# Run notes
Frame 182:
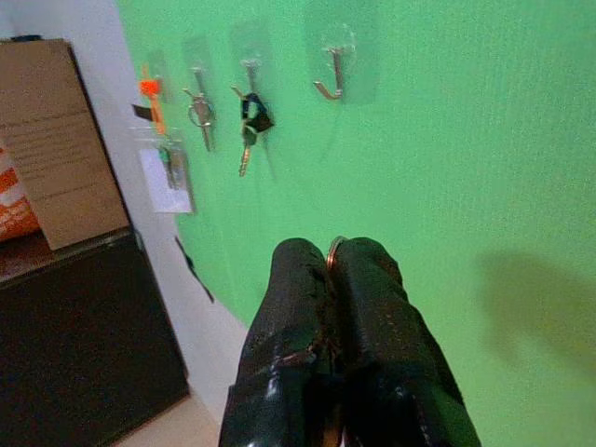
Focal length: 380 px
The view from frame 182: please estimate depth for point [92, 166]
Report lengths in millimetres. 761 mm from the camera.
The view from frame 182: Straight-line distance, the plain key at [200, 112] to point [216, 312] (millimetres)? It's about 327 mm.
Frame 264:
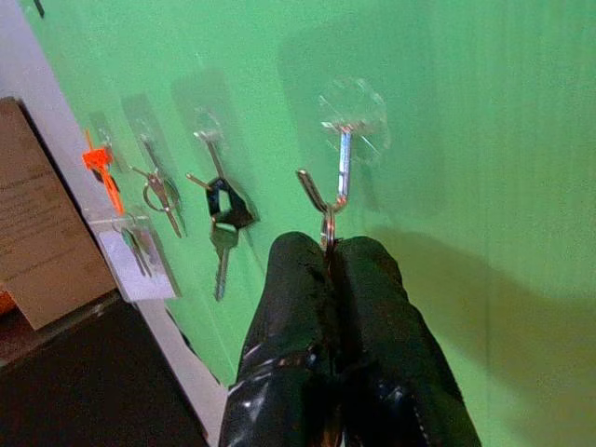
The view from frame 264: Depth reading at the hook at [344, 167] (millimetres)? Its depth is about 109 mm.
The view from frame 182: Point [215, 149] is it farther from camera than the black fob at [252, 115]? yes
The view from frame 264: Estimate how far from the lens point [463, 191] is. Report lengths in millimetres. I'd estimate 90 mm.
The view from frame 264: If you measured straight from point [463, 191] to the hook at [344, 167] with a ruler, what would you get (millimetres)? Best guess: 33 mm.
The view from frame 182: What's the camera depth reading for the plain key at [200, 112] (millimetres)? About 329 mm from the camera.
